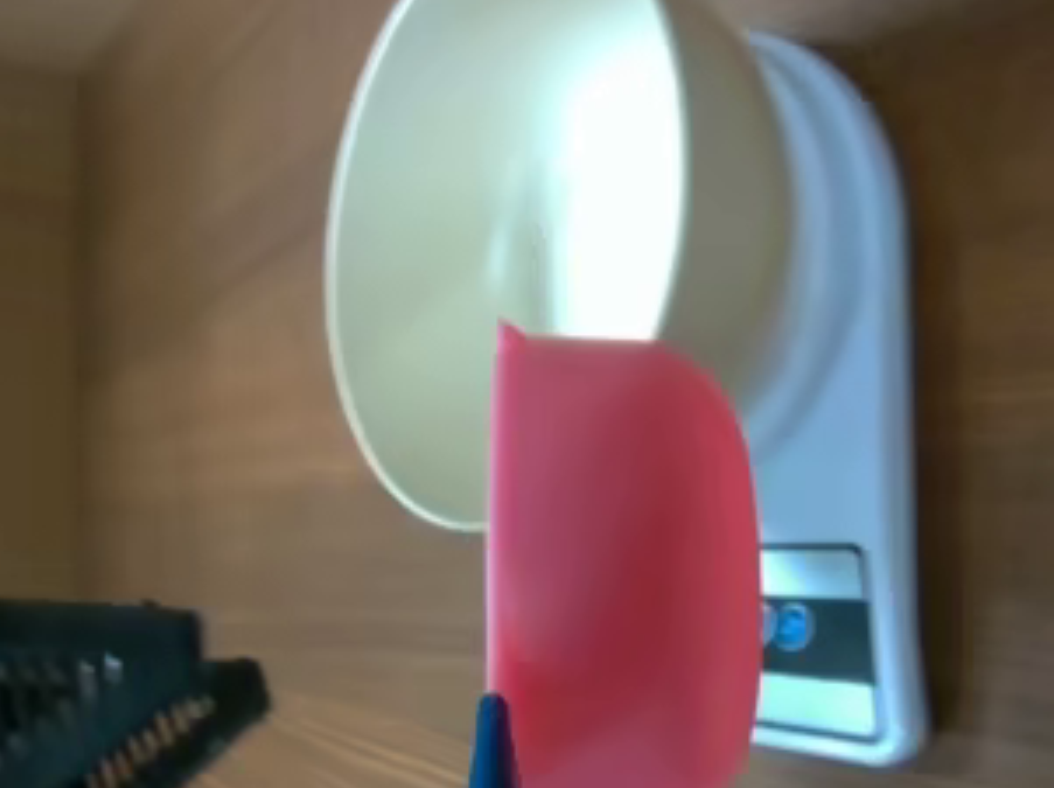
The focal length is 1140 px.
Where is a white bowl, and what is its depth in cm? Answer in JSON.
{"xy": [562, 190], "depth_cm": 37.4}
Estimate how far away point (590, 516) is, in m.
0.13
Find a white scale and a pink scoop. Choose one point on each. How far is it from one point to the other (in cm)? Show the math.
White scale: pixel (831, 401), depth ≈ 31.1 cm
Pink scoop: pixel (621, 520), depth ≈ 13.3 cm
Offset in the image plane ≈ 8.1 cm
Depth offset = 31.1 − 13.3 = 17.8 cm
Straight-line distance = √(offset in the image plane² + depth offset²) = √(8.1² + 17.8²) = 19.6 cm
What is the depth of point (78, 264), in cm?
99.1
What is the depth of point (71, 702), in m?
0.21
